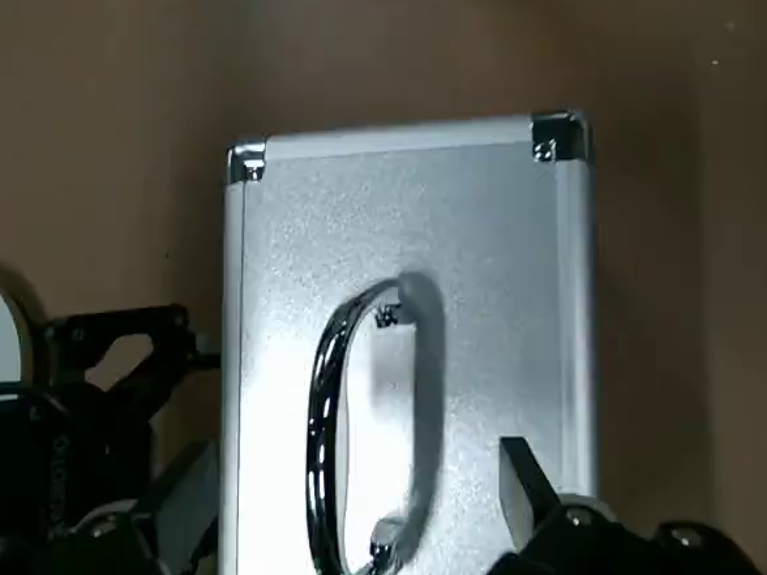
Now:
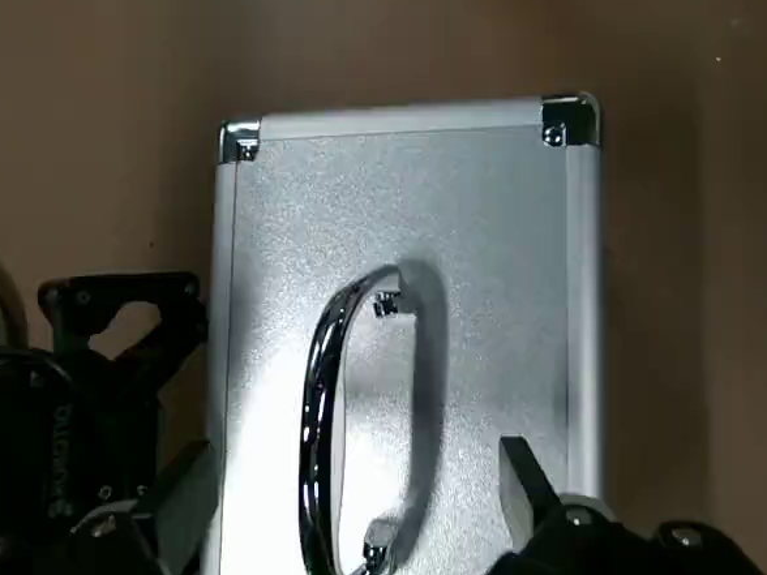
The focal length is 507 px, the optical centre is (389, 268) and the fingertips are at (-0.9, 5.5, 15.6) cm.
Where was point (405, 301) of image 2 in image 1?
[405, 313]
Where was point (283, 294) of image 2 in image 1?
[291, 307]
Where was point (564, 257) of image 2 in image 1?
[555, 268]
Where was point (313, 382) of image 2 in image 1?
[318, 391]
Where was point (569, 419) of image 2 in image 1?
[563, 420]
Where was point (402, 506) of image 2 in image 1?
[406, 507]
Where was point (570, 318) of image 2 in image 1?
[562, 327]
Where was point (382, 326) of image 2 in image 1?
[384, 336]
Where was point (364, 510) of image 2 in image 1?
[369, 512]
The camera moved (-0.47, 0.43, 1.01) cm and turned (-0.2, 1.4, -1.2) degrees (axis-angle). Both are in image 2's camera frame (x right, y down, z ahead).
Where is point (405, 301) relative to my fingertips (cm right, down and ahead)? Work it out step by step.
Same point in image 1: (405, 313)
Lens distortion: small
Corrected for the turn = (405, 313) rotated by (0.2, -1.4, 1.2) degrees = (392, 311)
Parallax in x = 392 - 405 = -13 px
Pixels from centre = 392 - 389 = 3 px
Depth = (focal length × move right - pixels from centre × move ahead) / parallax = (507 × (-0.47) - 3 × 1.01) / (-13) = (-238.29 - 3.03) / (-13) = -241.32 / (-13) = 18.6 cm
Right of the camera = (x - centre x) × depth / focal length = (405 - 389) × 18.6 / 507 = 0.6 cm
Down from the camera = (y - centre y) × depth / focal length = (301 - 268) × 18.6 / 507 = 1.2 cm
Offset = (right, down, depth) - fingertips = (0.6, 1.2, 18.6) - (-0.9, 5.5, 15.6) = (1.5, -4.3, 3.0) cm
Would closing now pinch that exact spot? no
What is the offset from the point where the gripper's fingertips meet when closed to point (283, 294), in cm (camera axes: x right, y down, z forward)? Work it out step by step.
Same point in image 1: (291, 307)
Lens distortion: small
Corrected for the turn = (291, 307) rotated by (0.2, -1.4, 1.2) degrees = (277, 303)
Parallax in y = 303 - 294 = 9 px, too small to triangulate
Depth by eye ≈ 20.1 cm
Right of the camera = (x - centre x) × depth / focal length = (283 - 389) × 20.1 / 507 = -4.2 cm
Down from the camera = (y - centre y) × depth / focal length = (294 - 268) × 20.1 / 507 = 1.0 cm
Offset = (right, down, depth) - fingertips = (-4.2, 1.0, 20.1) - (-0.9, 5.5, 15.6) = (-3.3, -4.5, 4.5) cm
Would closing now pinch that exact spot? no
